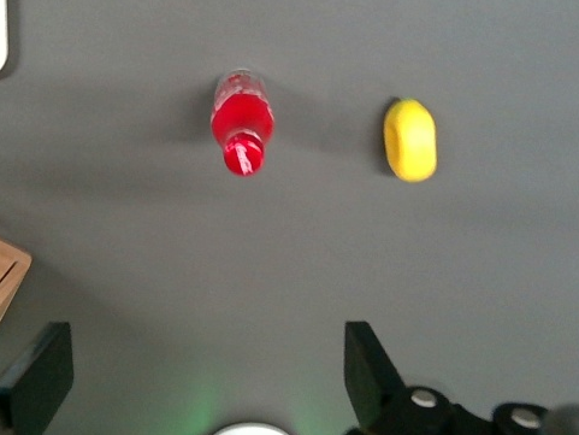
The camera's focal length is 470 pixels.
(1) What depth would a depth sensor at the camera report for the bottle at <241, 119>?
1: 33.3 cm
2: 16.3 cm
3: 8.0 cm
Solution: 1
(2) Estimate the red cap at <243, 150>'s real width, not how big it looks in the image.
Solution: 2.6 cm
